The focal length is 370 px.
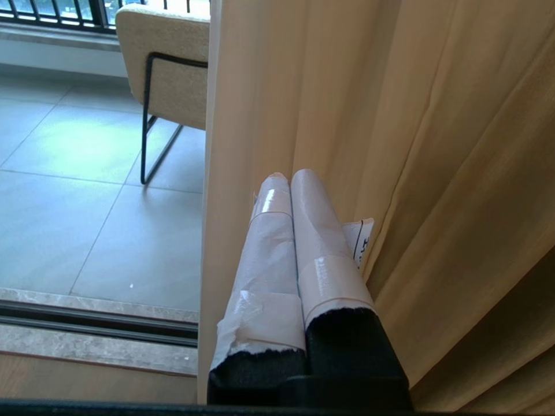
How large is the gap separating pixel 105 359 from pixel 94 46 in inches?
69.88

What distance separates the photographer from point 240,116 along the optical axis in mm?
365

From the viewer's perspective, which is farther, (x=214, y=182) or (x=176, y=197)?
(x=176, y=197)

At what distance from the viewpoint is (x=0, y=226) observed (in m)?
1.430

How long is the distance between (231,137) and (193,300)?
105.2cm

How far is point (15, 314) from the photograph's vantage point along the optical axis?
1176 millimetres

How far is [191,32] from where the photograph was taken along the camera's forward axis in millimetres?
1121

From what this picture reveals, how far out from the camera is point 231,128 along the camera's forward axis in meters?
0.378

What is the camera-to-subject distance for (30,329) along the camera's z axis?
1.138 metres

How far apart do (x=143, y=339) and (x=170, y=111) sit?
2.720ft

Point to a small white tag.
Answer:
(361, 238)

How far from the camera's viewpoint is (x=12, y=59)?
6.936 feet

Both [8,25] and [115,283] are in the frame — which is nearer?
[115,283]

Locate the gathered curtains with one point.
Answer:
(407, 144)

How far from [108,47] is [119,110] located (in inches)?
15.17

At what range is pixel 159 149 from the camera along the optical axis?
1.872 m

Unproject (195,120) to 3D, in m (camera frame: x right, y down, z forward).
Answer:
(-0.315, -0.335, 1.416)

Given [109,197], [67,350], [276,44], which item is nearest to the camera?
[276,44]

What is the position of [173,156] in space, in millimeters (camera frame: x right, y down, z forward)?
(-524, -257, 1842)
